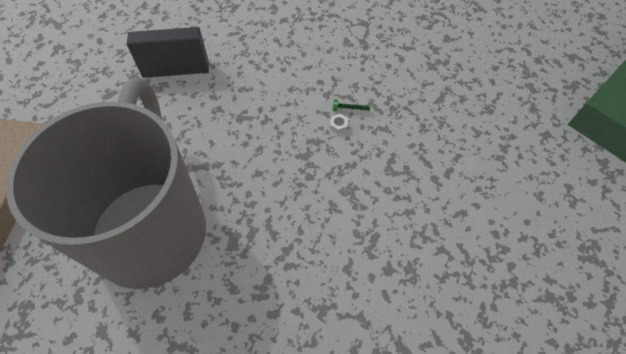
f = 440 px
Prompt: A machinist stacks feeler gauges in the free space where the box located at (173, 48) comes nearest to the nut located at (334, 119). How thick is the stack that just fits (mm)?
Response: 111 millimeters

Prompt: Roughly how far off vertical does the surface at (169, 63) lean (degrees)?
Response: 0°

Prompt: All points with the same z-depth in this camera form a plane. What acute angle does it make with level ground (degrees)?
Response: 29°

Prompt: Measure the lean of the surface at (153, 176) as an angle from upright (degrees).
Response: 2°

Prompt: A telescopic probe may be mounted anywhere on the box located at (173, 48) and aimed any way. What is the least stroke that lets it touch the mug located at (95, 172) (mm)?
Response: 57 millimeters

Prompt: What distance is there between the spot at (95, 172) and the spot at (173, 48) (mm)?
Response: 117 millimeters

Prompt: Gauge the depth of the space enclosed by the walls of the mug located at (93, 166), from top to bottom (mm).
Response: 84 millimeters

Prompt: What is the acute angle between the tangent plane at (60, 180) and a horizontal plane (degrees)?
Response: 88°

